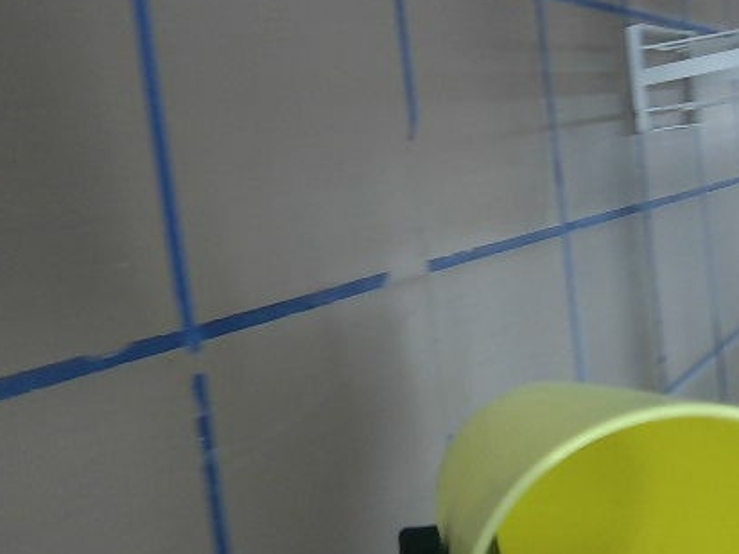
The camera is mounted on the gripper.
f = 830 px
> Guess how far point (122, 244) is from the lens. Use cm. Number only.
43.7
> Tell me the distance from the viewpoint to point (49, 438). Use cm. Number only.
39.8
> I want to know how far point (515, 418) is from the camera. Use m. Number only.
0.165
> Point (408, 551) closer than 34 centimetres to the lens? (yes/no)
yes
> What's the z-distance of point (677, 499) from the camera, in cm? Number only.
19.0
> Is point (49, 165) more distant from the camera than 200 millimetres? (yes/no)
yes
